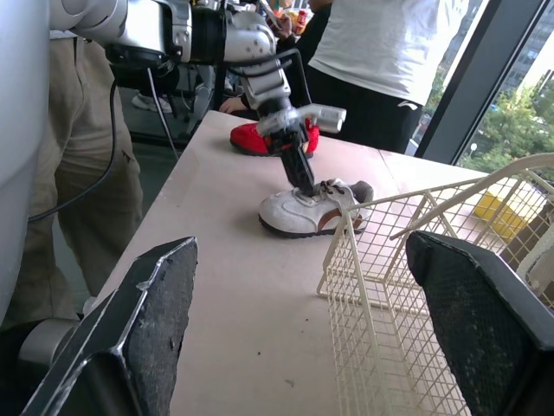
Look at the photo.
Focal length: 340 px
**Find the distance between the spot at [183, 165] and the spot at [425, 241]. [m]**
0.463

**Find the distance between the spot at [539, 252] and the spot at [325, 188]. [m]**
0.247

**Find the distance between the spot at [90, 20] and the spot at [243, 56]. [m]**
0.158

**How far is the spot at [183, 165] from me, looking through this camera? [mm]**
514

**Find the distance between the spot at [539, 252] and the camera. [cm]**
20.3

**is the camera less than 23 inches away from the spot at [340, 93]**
no

